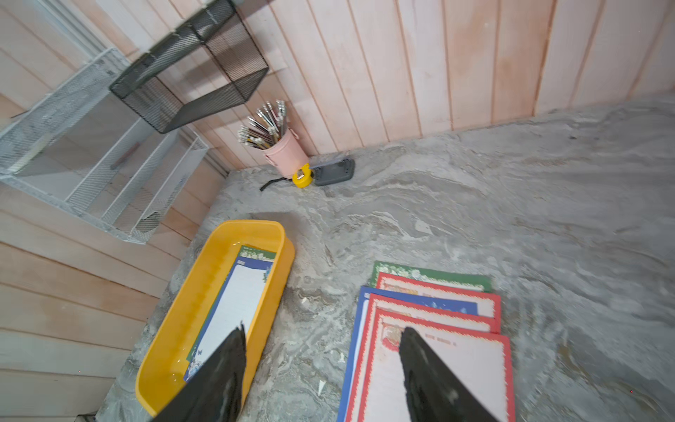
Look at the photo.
(1) Is the tool tip left of the green-bordered stationery paper at (x=472, y=282)? Write 1 for yes and 0 for no.
Solution: 1
(2) What's the forward offset of the green-bordered stationery paper at (x=472, y=282) from the fingertips along the tool axis? [centimetres] A rough figure will do. Don't use digits.
Solution: twenty centimetres
